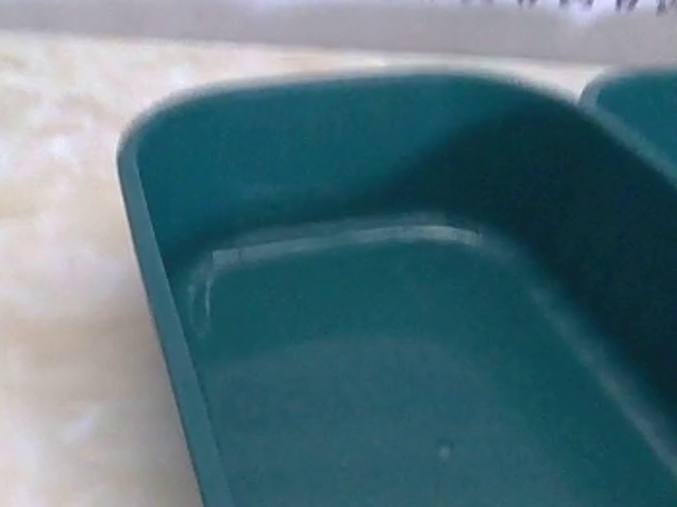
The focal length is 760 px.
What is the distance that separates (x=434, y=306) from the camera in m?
0.280

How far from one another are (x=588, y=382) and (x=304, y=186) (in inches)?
4.78

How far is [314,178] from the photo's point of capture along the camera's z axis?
29.2 centimetres

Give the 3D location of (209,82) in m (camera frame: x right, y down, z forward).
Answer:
(-0.071, -0.093, 0.426)

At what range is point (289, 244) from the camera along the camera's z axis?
29.5cm

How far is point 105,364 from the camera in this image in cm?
24.2

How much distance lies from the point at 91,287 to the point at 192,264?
0.039 m

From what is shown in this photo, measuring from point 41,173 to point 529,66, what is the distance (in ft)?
0.995

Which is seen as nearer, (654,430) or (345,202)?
(654,430)

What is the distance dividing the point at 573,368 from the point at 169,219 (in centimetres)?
14.5

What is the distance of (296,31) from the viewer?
47.6cm

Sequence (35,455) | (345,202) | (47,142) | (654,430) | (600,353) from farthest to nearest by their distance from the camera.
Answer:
(47,142), (345,202), (600,353), (654,430), (35,455)

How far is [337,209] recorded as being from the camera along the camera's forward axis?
0.301 metres

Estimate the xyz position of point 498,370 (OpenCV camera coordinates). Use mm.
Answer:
(52, 39, 257)

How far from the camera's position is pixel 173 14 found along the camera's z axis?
460 mm

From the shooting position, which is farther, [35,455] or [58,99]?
[58,99]

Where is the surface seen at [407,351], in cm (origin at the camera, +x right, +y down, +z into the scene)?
(2.3, 3.3, 26.0)

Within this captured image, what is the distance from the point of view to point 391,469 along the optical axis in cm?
21.9

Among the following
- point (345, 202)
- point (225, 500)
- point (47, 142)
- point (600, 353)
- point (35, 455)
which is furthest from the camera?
point (47, 142)

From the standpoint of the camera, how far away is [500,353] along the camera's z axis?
10.40 inches

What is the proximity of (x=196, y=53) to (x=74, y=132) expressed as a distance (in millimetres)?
117

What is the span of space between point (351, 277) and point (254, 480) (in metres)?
0.101

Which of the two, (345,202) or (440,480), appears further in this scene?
(345,202)
